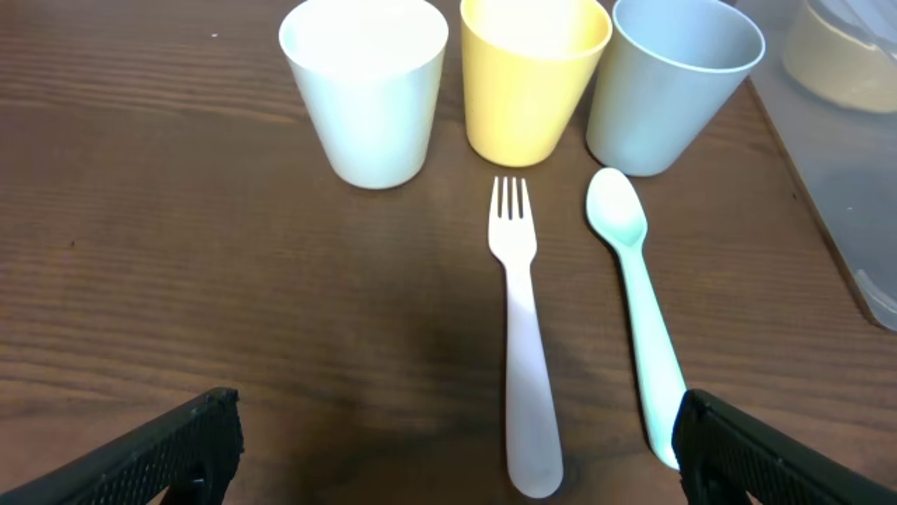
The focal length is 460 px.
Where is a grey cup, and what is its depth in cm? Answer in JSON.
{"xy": [687, 48], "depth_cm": 26.3}
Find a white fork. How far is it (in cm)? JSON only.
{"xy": [530, 421], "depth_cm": 19.2}
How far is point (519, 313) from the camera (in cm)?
22.2
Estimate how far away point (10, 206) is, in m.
0.24
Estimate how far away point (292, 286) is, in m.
0.23
